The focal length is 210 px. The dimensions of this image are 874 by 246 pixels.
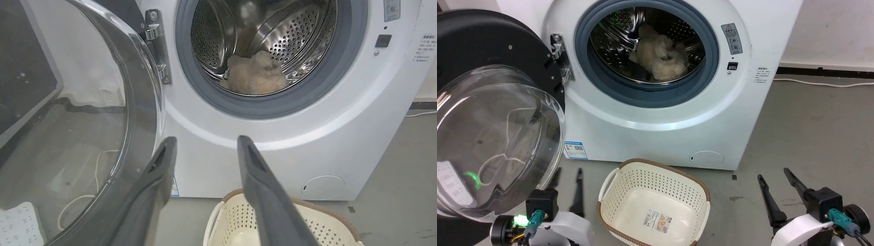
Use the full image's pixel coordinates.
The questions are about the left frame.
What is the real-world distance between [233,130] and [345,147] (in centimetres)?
26.7

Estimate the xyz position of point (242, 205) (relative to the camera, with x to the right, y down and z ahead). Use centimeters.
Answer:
(6.3, 21.5, 54.9)

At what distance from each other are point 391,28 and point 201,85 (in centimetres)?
35.7

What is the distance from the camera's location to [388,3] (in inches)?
13.76

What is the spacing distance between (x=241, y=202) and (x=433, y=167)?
749mm

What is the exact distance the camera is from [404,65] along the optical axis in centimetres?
38.7

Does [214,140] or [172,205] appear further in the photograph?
[172,205]

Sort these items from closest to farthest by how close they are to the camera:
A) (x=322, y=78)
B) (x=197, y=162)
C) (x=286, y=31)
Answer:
(x=322, y=78), (x=197, y=162), (x=286, y=31)

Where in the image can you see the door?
(34, 130)

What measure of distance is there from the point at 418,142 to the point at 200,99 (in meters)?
0.95

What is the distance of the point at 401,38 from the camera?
376 mm

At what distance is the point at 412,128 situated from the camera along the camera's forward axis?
930mm

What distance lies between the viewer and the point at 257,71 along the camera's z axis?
60.2cm

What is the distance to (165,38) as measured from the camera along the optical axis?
0.40 meters

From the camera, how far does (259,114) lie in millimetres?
489

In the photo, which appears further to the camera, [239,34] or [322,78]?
[239,34]

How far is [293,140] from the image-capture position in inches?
20.16

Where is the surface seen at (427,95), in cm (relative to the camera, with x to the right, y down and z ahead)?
(101.2, -13.5, 101.8)
